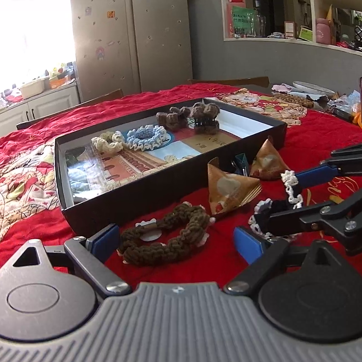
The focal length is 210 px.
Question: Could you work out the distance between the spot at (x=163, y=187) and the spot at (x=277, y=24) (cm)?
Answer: 320.2cm

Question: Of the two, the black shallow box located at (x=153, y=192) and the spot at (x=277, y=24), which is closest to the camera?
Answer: The black shallow box located at (x=153, y=192)

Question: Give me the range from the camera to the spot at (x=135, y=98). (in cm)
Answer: 60.9cm

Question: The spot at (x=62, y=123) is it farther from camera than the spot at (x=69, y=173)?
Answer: Yes

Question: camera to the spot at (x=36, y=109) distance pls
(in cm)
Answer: 135.5cm

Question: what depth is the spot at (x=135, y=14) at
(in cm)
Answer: 109.5cm

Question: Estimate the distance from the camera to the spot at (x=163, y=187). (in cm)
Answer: 19.8cm

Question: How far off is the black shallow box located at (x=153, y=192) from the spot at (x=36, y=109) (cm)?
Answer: 177.2cm

